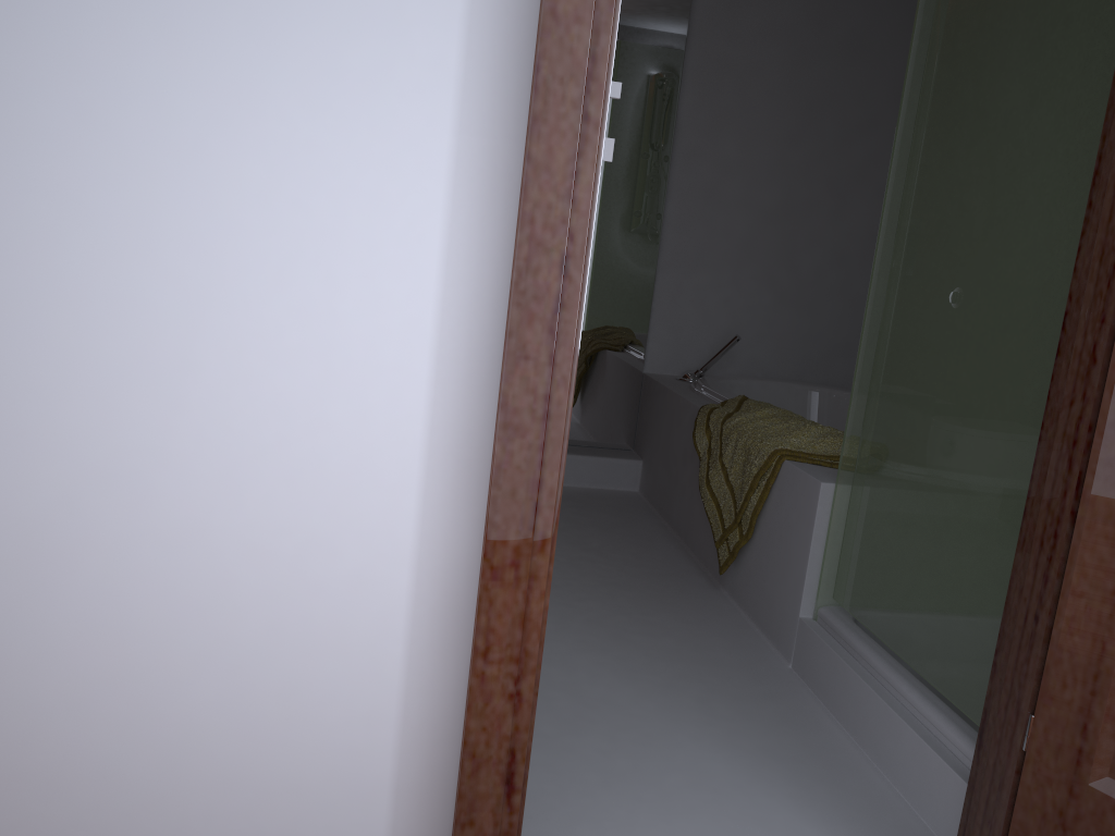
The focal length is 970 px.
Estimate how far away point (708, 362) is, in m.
3.72
